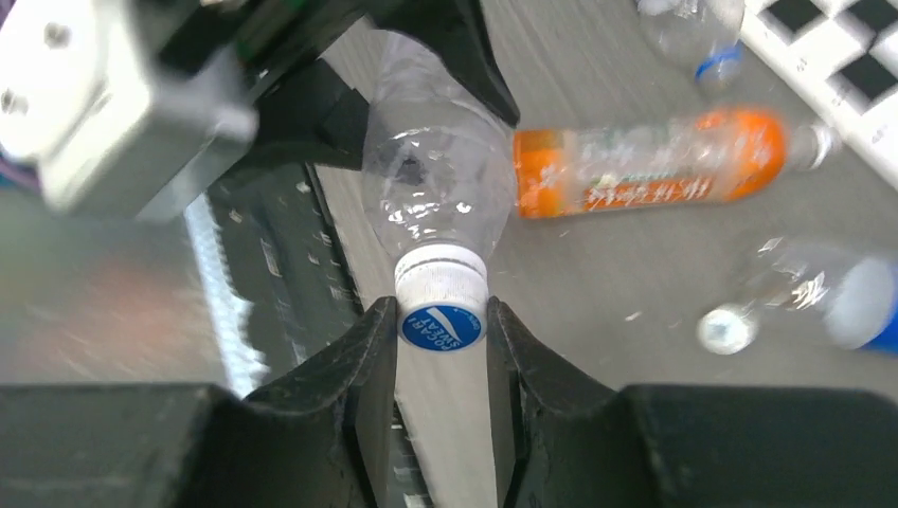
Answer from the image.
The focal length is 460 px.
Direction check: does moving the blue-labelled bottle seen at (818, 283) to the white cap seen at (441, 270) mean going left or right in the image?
Left.
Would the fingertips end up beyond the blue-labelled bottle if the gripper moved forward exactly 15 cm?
Yes.
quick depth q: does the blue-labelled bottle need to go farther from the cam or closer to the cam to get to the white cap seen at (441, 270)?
Closer.
